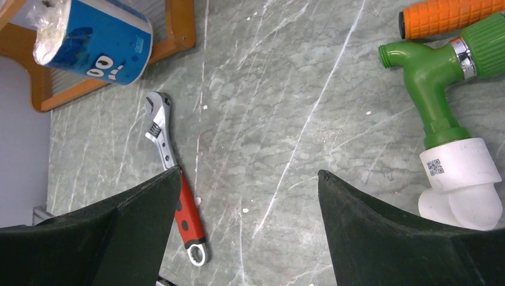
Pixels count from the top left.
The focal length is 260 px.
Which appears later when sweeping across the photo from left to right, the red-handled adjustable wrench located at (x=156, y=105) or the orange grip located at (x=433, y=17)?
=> The orange grip.
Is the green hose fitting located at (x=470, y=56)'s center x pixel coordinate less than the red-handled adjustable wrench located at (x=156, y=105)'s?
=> No.
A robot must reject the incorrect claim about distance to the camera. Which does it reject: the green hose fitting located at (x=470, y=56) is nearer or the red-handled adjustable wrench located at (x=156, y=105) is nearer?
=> The red-handled adjustable wrench is nearer.
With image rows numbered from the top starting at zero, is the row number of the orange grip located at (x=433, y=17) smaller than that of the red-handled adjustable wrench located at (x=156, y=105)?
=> Yes.
